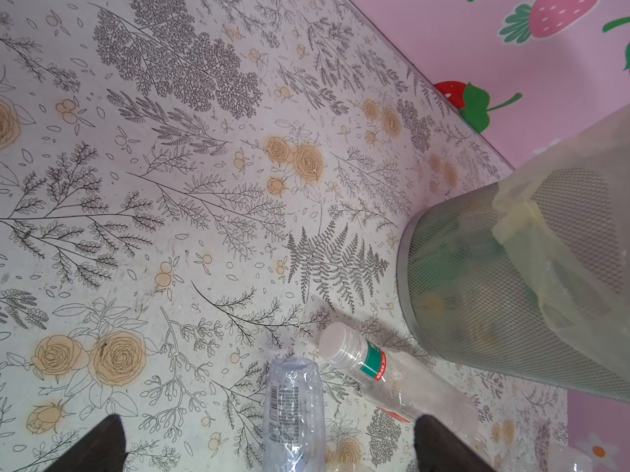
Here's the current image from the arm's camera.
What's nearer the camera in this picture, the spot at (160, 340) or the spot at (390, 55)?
spot at (160, 340)
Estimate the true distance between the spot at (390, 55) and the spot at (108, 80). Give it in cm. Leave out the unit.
38.5
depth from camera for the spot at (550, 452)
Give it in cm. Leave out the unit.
57.0
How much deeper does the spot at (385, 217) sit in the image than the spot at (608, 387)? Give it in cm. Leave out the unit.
13.5
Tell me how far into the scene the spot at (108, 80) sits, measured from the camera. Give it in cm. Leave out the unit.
23.5
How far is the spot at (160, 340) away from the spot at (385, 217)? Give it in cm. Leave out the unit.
30.3
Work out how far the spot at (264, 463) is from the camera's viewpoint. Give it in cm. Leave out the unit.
24.6
